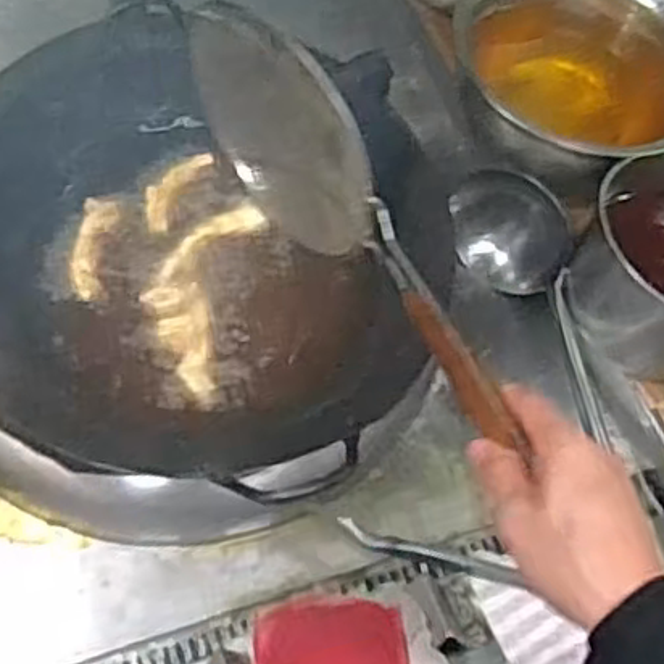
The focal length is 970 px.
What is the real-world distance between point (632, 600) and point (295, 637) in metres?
0.329

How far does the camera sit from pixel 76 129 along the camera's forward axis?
3.004ft

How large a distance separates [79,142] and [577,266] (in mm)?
498

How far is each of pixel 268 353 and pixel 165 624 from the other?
0.240m

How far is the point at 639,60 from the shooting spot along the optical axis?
3.272 feet

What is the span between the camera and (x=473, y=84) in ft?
3.032

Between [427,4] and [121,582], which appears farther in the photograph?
[427,4]

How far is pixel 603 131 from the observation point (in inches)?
41.25

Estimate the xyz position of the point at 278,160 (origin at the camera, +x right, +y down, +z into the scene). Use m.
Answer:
(-0.049, -0.155, 0.855)

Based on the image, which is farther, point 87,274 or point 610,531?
point 87,274

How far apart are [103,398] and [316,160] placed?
0.265m

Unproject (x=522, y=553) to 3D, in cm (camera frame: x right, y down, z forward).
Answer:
(10.1, 11.5, 55.6)

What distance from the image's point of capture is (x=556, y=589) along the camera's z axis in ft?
1.774

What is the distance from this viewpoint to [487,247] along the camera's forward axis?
102.1cm

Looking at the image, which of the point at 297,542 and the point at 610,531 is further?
the point at 297,542

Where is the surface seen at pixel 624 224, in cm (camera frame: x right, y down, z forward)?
(28.9, -11.0, 97.4)

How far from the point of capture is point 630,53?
999mm

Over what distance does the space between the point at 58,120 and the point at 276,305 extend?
0.927 feet

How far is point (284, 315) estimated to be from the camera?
87.2cm

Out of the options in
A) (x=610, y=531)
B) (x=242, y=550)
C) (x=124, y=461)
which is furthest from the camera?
(x=242, y=550)

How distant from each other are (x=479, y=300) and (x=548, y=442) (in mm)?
461

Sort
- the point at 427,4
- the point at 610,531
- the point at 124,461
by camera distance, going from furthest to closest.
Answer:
the point at 427,4
the point at 124,461
the point at 610,531

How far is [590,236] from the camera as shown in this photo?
93.3 centimetres
